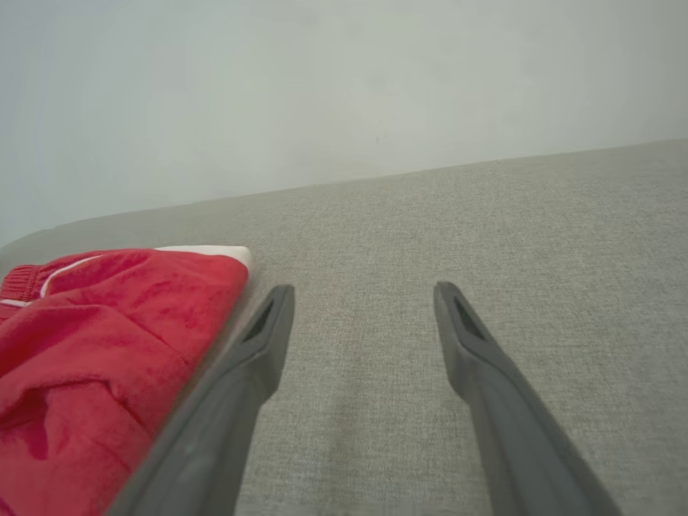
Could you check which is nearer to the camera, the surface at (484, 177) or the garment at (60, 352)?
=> The garment at (60, 352).
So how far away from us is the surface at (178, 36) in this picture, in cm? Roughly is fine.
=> 54 cm.
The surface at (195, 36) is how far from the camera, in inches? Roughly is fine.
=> 21 in.
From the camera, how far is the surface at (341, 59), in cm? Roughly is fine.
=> 50 cm.
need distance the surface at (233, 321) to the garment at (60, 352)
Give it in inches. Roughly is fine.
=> 3 in.
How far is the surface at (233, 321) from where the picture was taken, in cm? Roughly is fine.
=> 22 cm.
